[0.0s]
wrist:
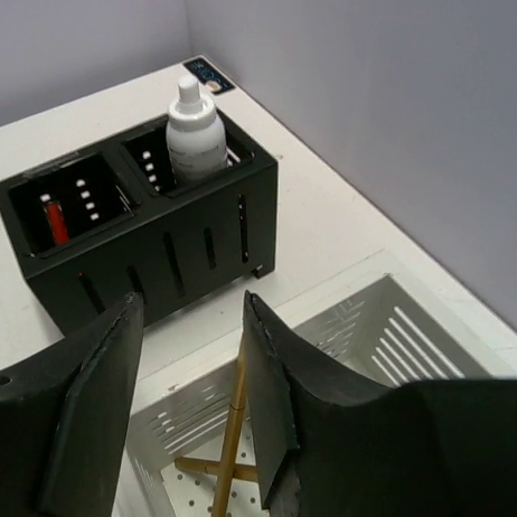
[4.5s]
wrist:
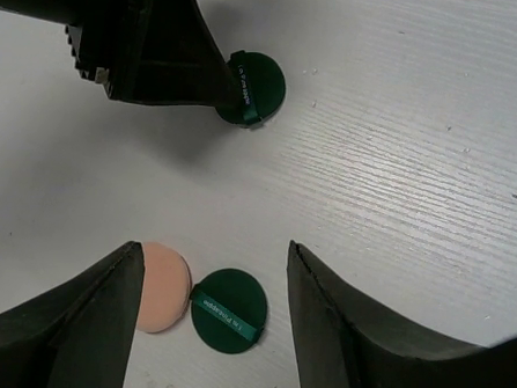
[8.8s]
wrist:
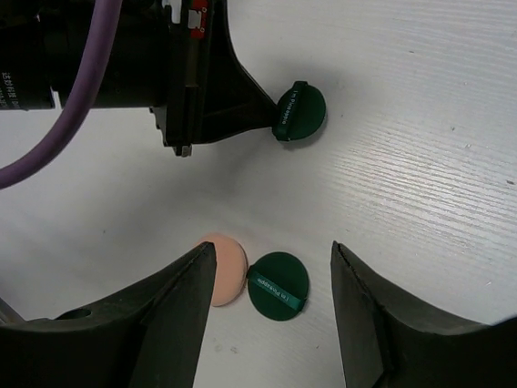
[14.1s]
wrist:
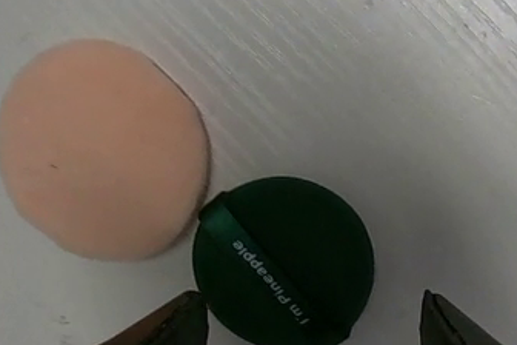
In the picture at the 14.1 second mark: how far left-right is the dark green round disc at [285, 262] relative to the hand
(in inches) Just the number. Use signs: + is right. -0.3
